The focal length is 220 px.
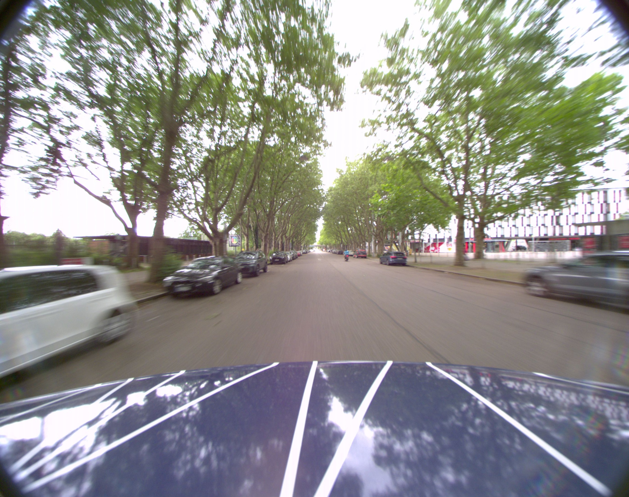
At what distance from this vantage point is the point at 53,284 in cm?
333

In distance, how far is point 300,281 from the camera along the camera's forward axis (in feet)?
38.9

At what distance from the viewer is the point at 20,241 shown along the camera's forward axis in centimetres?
1142

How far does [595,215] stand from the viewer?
2527 inches

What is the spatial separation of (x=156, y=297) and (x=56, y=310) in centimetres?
565

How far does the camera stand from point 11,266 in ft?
33.5

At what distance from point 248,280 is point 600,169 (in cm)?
2665

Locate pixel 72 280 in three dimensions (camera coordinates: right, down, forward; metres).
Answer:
(-3.93, 0.48, 3.56)

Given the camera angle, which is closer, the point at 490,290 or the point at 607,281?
the point at 607,281

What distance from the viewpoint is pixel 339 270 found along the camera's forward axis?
1694 cm

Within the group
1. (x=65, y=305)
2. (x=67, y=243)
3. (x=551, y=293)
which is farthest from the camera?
(x=67, y=243)

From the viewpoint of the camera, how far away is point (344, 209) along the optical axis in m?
45.6

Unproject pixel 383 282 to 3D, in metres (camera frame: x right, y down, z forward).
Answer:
(3.39, 1.58, 11.13)

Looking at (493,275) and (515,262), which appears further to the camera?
(515,262)

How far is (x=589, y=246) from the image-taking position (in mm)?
18283

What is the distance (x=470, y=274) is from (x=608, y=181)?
503 inches

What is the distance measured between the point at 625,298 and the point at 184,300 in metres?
12.5

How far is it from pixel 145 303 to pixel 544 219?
96.1 metres

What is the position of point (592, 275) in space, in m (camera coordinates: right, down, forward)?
(7.27, 0.63, 5.80)

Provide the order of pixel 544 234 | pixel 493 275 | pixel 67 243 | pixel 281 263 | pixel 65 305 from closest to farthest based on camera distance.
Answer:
pixel 65 305
pixel 493 275
pixel 67 243
pixel 281 263
pixel 544 234

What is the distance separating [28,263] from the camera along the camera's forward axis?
1174cm

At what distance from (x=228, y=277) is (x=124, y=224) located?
13.8m
